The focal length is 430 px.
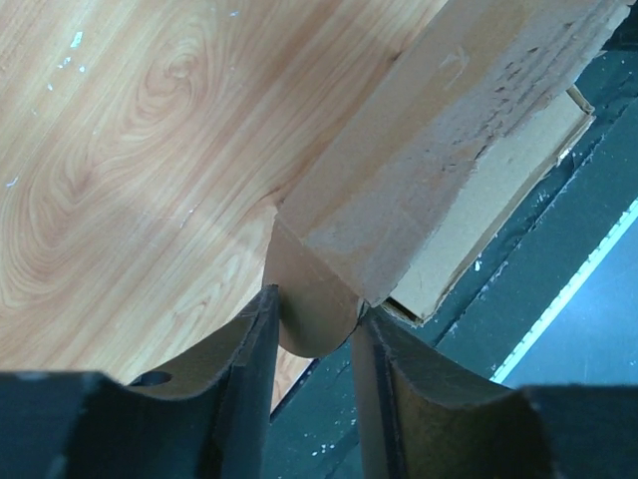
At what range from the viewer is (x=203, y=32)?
0.731 ft

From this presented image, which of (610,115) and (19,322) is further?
(610,115)

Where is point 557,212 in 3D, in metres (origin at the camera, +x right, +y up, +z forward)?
(0.161, 0.018, 0.290)

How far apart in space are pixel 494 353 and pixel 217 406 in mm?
296

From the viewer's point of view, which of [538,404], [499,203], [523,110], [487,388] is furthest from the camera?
[499,203]

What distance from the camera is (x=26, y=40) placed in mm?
206

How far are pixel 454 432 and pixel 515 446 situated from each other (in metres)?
0.013

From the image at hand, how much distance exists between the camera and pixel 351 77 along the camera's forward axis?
245mm

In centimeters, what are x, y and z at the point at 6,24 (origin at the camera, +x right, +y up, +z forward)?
(-14.9, 10.2, 20.3)

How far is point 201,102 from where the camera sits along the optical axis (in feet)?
0.756

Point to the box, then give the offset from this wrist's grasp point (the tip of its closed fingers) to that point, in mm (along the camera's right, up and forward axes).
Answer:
(446,129), offset (38, 50, -27)

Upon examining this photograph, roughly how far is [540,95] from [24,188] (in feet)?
0.778

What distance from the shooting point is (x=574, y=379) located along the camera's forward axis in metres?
0.331

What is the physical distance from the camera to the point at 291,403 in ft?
0.931

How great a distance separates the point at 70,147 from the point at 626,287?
38.3 cm

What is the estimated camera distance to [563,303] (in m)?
0.310

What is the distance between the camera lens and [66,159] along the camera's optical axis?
0.729 ft

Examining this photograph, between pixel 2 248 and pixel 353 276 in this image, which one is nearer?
pixel 353 276
